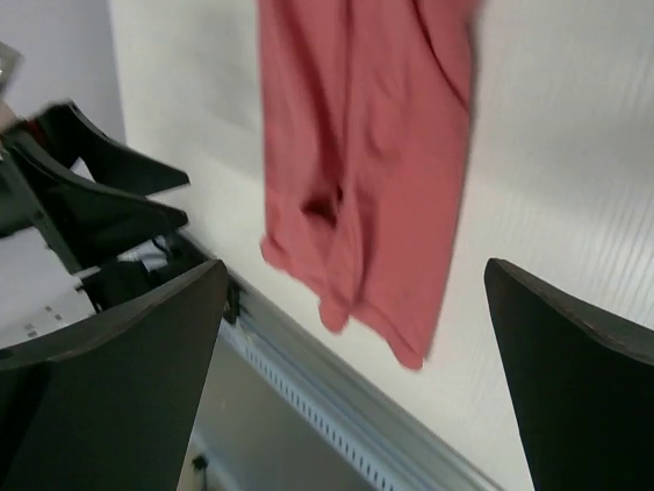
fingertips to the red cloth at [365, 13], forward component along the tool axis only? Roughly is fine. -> 26 centimeters
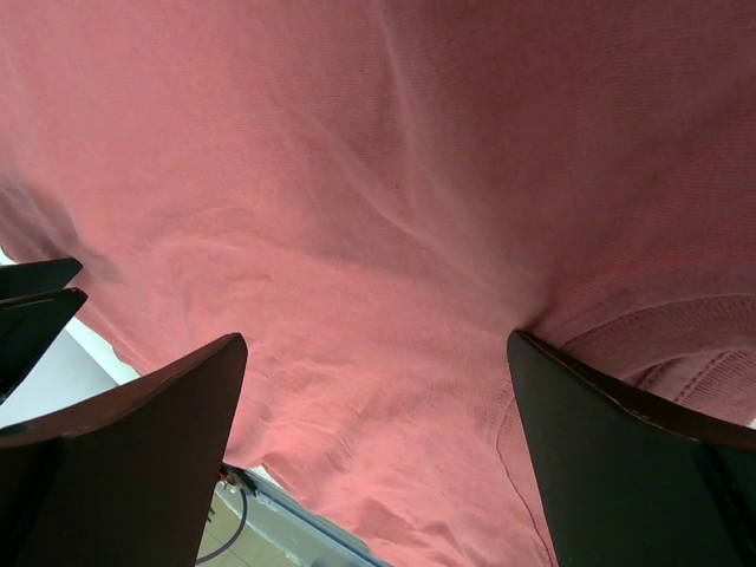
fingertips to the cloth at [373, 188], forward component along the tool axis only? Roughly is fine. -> 4 centimeters
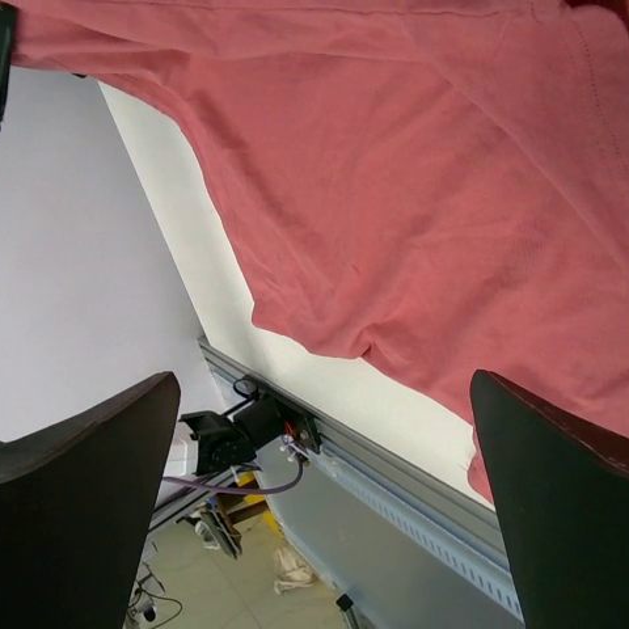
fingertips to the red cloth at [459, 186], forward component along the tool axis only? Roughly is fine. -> 17 centimeters
